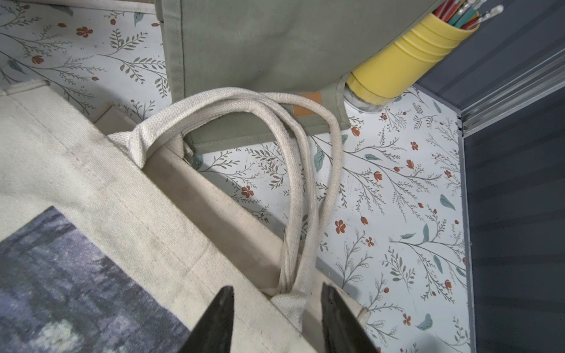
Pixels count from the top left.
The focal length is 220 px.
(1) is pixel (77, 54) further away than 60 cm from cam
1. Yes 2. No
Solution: 2.
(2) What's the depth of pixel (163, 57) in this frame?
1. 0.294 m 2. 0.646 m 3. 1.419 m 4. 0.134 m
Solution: 1.
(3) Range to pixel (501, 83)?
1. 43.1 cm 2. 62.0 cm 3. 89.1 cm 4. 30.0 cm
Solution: 1.
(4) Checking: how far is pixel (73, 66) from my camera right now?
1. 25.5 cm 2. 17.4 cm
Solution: 1.
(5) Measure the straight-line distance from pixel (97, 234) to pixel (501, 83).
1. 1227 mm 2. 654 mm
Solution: 2.
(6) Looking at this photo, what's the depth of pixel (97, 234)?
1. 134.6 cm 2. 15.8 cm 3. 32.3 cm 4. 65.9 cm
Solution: 2.
